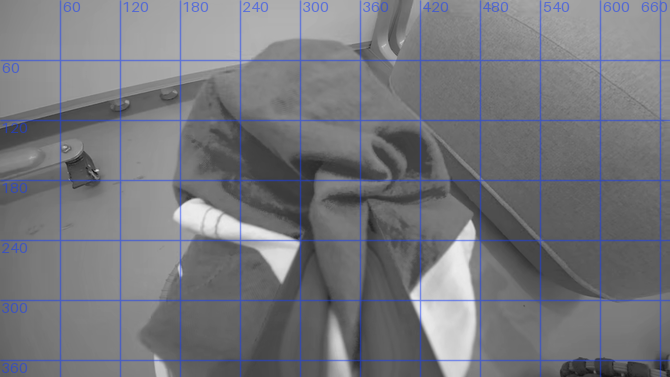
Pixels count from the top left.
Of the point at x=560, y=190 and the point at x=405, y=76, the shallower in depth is the point at x=560, y=190.
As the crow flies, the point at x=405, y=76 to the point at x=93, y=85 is 0.59m.
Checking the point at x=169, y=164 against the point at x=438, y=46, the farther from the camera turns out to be the point at x=169, y=164.
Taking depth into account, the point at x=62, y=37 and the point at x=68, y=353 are 0.47m apart.
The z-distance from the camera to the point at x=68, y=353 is 0.31m.
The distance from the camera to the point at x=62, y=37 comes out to 0.37m.
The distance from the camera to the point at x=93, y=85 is 0.45m.
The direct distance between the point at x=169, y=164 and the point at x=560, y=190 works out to 0.65m.
